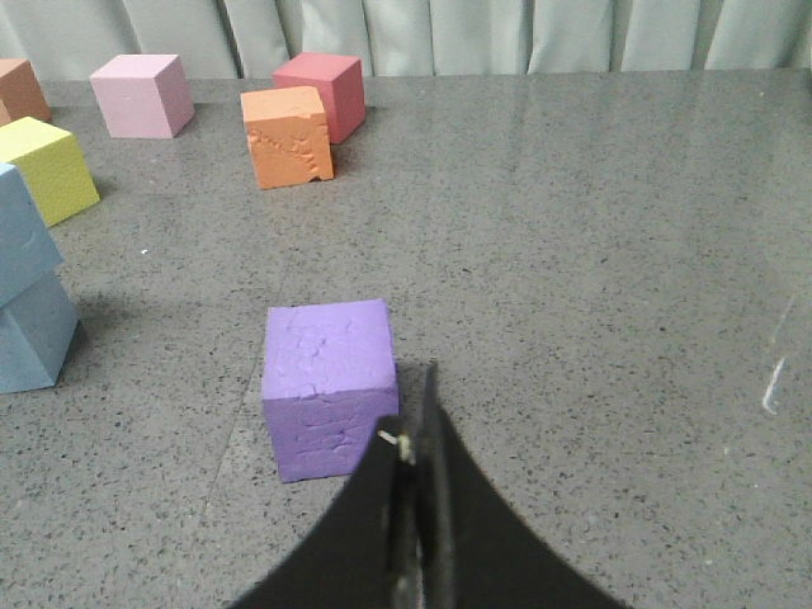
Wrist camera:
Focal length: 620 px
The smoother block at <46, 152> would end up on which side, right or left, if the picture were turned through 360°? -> Left
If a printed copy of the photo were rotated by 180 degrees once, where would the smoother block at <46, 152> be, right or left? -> Right
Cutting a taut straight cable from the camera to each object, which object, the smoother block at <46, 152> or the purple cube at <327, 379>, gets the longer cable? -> The smoother block
